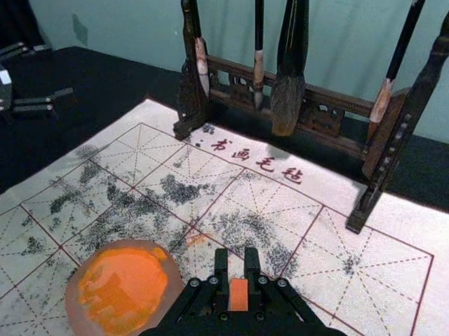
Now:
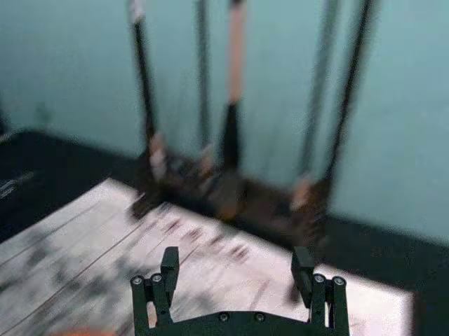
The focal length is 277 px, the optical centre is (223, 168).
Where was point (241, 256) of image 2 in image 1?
[295, 179]
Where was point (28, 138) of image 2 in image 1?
[67, 59]
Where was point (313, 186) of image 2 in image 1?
[398, 95]
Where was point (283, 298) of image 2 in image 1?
[342, 224]
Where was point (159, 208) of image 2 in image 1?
[202, 130]
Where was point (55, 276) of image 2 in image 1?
[106, 193]
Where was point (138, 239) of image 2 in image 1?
[183, 160]
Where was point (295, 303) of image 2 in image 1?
[355, 230]
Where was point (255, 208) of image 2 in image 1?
[314, 126]
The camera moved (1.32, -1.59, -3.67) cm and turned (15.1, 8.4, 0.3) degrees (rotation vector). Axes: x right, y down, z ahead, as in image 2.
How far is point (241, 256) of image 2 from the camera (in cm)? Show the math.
Same point in image 1: (295, 179)
Lens distortion: small
Without the rotation = (295, 179) rotated by (-15.1, -8.4, -0.3) degrees = (255, 253)
Shift in x = 255 − 241 = 14 px
Pixels from centre = 255 − 223 = 32 px
Depth = (focal length × move right − pixels from centre × move ahead) / shift = (277 × 1.32 − 32 × (-3.67)) / 14 = (365.64 − (-117.44)) / 14 = 483.08 / 14 = 34.5 cm
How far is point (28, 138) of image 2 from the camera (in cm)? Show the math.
Same point in image 1: (67, 59)
Lens distortion: small
Without the rotation = (67, 59) rotated by (-15.1, -8.4, -0.3) degrees = (21, 132)
Shift in x = 21 − 28 = -7 px, too small to triangulate
Depth by eye ≈ 68.1 cm
